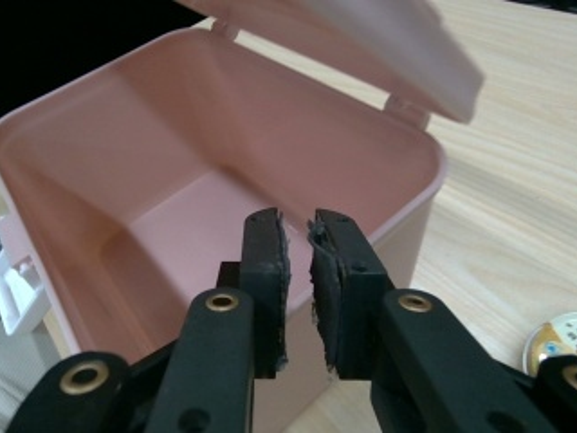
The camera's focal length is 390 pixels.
Looking from the camera, how much further away is the surface at (x=312, y=121) than the surface at (x=231, y=298)? In centimetres, please. ~15.3 cm
Which object, the surface at (x=125, y=246) or the surface at (x=554, y=76), has more distance to the camera? the surface at (x=554, y=76)
Does the gap between the lens and the surface at (x=222, y=230) exceed 20 cm? yep
Would the surface at (x=341, y=244) be farther from the viewpoint than the surface at (x=130, y=298)? nope
